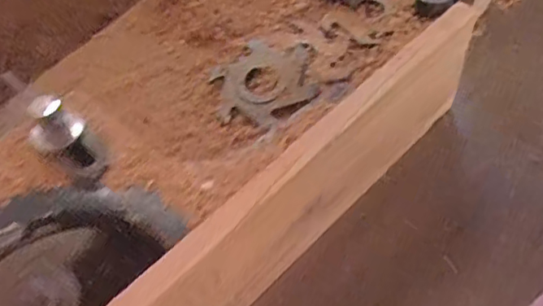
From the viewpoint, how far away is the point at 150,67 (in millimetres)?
623

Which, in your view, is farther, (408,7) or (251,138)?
(408,7)

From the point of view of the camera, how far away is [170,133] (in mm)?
567

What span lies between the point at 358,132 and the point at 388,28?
23.0 centimetres

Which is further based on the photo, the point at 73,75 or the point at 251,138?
the point at 73,75

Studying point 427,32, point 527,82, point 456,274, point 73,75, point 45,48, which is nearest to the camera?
point 427,32

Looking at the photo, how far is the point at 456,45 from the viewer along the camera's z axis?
488mm

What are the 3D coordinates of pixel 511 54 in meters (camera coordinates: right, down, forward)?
(0.256, -0.104, 0.601)

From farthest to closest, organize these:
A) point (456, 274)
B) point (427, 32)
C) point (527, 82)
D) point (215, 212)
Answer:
point (527, 82)
point (456, 274)
point (427, 32)
point (215, 212)

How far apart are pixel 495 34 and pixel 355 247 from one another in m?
0.28

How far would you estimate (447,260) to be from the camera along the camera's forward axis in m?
0.53

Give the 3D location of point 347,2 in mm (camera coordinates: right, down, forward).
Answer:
(86, -171, 640)

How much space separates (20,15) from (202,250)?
94.2 cm

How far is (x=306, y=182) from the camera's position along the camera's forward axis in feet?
1.35

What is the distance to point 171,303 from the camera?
36.7 centimetres

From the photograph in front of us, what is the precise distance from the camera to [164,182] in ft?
1.28

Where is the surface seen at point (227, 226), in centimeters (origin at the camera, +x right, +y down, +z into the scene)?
(-2.9, 4.8, 36.9)

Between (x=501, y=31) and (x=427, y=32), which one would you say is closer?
(x=427, y=32)

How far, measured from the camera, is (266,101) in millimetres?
567

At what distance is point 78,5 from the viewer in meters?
1.23

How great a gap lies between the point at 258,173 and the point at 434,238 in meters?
0.23

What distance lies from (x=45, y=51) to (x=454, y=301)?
93.2 centimetres

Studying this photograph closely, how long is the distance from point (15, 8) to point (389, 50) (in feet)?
2.75
